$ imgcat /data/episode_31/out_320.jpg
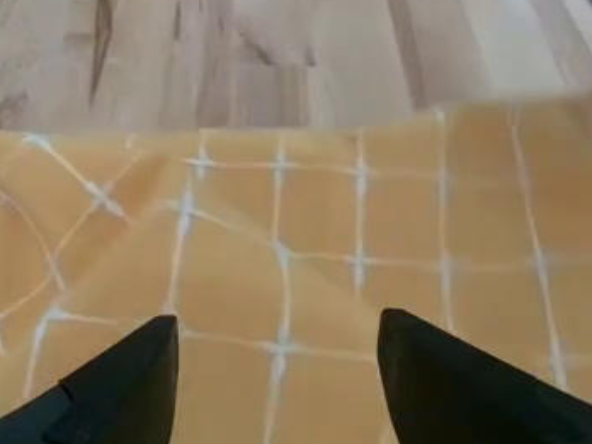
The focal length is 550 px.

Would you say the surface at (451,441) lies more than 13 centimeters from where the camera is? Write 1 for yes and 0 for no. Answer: 0
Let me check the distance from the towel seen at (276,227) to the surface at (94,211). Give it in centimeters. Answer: 7.0 centimeters
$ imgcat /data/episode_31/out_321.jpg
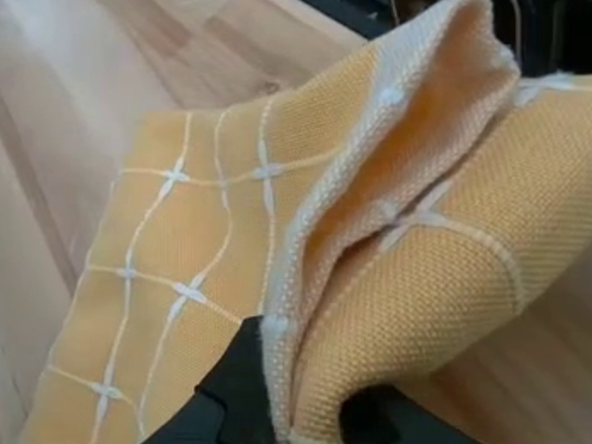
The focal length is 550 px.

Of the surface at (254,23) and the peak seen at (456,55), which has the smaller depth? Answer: the peak seen at (456,55)
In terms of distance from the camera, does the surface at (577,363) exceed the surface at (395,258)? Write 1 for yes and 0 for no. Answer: 1
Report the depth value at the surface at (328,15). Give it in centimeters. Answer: 21.2 centimeters
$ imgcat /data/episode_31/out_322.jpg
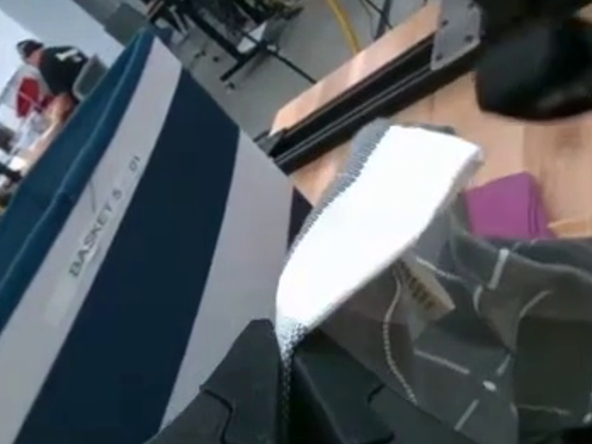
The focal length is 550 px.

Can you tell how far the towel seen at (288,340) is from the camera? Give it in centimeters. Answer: 9.0 centimeters
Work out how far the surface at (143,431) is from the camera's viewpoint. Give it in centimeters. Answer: 25.4 centimeters
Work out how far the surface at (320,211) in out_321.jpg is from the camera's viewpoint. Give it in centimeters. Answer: 8.1 centimeters
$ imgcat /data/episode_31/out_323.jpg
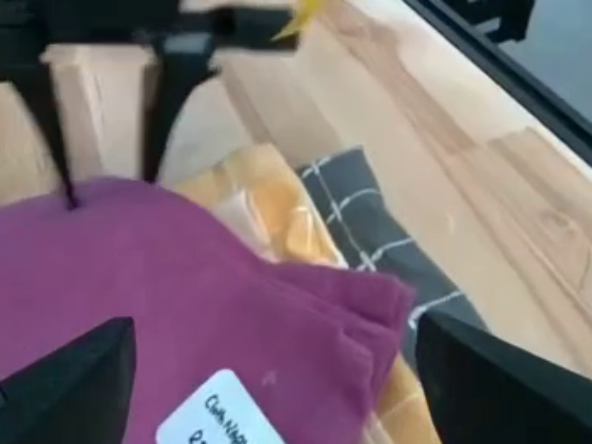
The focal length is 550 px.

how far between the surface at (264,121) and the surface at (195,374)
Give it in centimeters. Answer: 17.7 centimeters
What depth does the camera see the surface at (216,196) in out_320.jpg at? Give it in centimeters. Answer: 21.6 centimeters
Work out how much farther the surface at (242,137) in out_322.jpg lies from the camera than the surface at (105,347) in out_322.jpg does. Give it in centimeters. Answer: 18.2 centimeters
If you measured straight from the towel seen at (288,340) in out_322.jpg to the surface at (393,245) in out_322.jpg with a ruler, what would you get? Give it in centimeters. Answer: 2.6 centimeters
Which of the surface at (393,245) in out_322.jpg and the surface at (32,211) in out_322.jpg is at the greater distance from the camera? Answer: the surface at (32,211) in out_322.jpg
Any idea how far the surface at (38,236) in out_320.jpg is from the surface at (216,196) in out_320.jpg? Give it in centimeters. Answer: 6.9 centimeters
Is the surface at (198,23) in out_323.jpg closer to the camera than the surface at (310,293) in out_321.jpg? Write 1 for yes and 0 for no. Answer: 0
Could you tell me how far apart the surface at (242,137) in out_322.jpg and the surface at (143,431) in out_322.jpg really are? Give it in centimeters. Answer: 24.4 centimeters
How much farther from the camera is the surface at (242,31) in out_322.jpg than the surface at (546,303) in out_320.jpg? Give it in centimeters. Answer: 376.8 centimeters
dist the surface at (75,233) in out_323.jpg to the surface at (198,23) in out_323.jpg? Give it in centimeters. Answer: 11.6 centimeters
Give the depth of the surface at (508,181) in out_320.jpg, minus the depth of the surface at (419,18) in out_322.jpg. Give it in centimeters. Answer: -44.2 centimeters
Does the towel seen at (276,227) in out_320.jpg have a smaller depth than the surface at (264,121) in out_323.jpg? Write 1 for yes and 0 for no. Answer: 1
